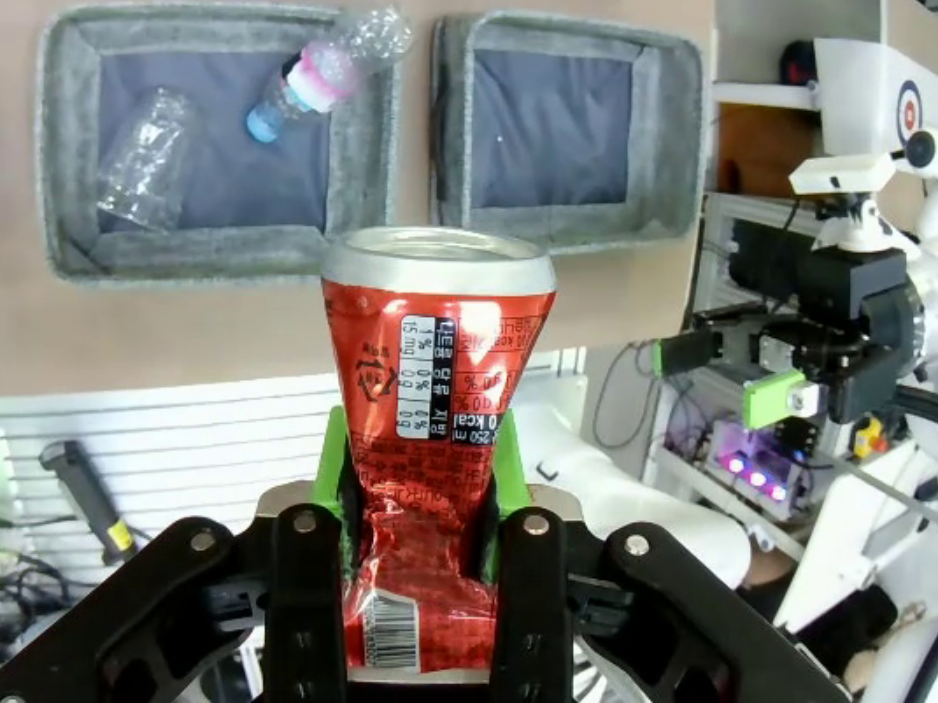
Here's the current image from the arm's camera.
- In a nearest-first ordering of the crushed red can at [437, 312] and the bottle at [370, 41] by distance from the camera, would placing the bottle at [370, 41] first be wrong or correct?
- wrong
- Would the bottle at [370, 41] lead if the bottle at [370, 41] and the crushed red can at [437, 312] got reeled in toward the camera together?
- no
